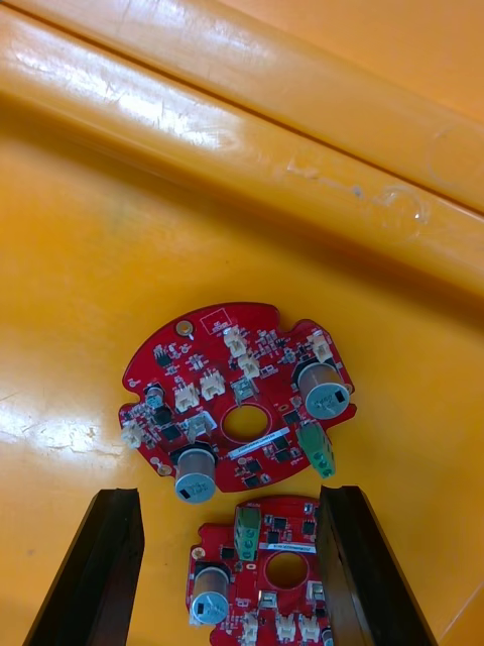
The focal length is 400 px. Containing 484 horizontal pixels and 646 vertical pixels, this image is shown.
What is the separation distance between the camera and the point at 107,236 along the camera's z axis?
0.151 m

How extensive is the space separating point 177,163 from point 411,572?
218 mm

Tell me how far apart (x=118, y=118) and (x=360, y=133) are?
0.165 feet

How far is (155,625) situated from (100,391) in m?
0.136

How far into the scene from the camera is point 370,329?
15.9 centimetres

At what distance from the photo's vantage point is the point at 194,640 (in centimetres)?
20.7

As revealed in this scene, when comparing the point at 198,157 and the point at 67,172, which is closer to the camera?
the point at 198,157

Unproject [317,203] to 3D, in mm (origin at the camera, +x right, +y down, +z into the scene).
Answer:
(18, -24, 85)

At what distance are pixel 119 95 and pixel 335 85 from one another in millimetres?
44

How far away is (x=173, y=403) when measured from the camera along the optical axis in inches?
6.16

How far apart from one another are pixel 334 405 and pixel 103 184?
116 mm

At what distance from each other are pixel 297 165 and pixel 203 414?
107mm

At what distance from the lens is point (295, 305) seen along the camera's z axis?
157 mm

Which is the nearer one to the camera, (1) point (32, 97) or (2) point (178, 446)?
(1) point (32, 97)

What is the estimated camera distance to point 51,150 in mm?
143

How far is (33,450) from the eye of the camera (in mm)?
177

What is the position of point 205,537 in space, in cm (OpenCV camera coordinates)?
(-1.3, 10.4, 18.2)

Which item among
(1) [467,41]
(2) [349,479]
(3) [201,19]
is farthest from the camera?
(2) [349,479]

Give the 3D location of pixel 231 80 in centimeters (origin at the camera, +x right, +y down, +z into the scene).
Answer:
(0.0, -4.7, 7.9)

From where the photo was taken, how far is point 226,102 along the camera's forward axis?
8.1 cm

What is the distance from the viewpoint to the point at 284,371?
154mm

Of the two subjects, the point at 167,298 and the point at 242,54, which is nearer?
the point at 242,54

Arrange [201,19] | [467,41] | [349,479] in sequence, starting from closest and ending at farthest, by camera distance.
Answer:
[201,19] < [467,41] < [349,479]
